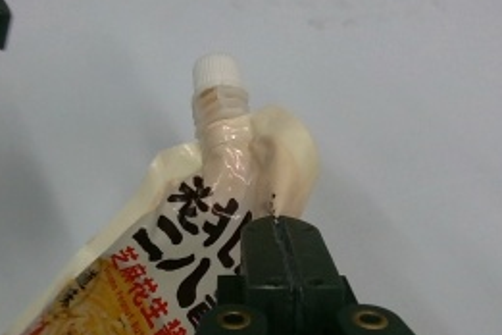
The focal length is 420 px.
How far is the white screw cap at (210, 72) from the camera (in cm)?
13.7
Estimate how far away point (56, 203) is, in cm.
20.1
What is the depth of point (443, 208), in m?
0.20
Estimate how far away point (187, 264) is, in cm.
11.7
